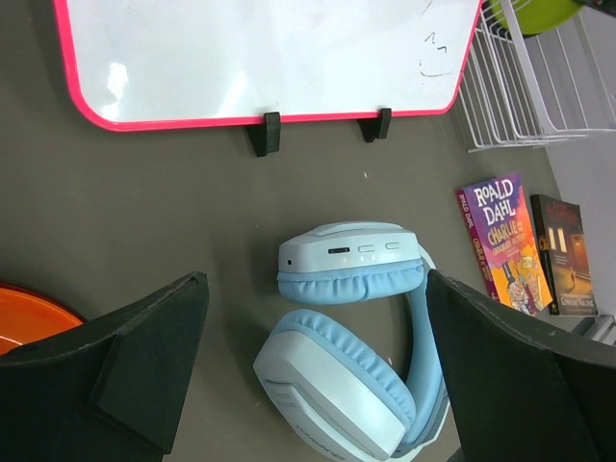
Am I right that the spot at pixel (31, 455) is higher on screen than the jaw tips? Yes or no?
No.
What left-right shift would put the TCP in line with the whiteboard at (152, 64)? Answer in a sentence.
The lateral offset of the whiteboard at (152, 64) from the gripper fingertips is 9.9 centimetres to the left.
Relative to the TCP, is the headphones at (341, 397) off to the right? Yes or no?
Yes.
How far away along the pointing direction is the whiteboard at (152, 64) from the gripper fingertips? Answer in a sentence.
Ignoring sideways offset, the whiteboard at (152, 64) is ahead of the fingertips along the gripper's pointing direction by 13.8 centimetres.
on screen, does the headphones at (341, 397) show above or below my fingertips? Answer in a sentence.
In the picture, the headphones at (341, 397) is below the fingertips.
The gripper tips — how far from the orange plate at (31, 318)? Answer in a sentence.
The separation between the fingertips and the orange plate at (31, 318) measures 14.4 centimetres.
